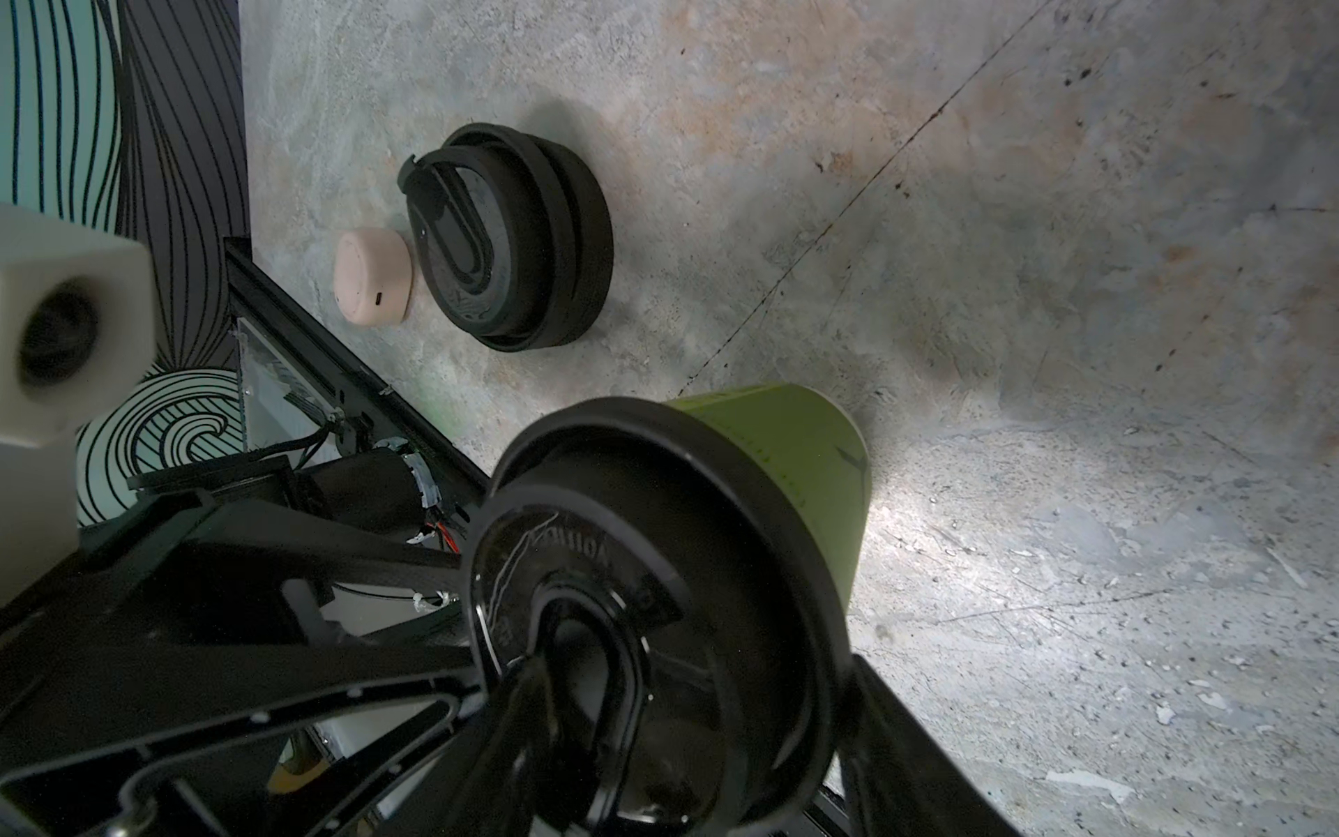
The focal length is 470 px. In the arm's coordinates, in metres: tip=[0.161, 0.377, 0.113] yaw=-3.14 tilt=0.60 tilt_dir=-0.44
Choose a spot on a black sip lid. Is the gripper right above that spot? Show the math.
Black sip lid: pixel (687, 506)
Going straight down, the gripper lands at: (683, 681)
Offset right in the picture ≈ 0.006 m
Offset up in the picture ≈ 0.040 m
Picture right, in the arm's axes = (cos(yaw), sin(yaw)) = (cos(-3.14), sin(-3.14)) = (-1.000, -0.002)
Picture up, in the arm's axes = (-sin(yaw), cos(yaw)) = (0.002, -1.000)
Move = offset right × picture right + offset up × picture up = 0.006 × (-1.000, -0.002) + 0.040 × (0.002, -1.000) = (-0.006, -0.040) m
Goal = tip + move = (0.161, 0.377) + (-0.006, -0.040) = (0.155, 0.337) m
Length of the move = √((-0.006)² + (-0.040)²) = 0.040 m
Lined up (within 0.02 m)? 0.040 ≥ 0.02, so no
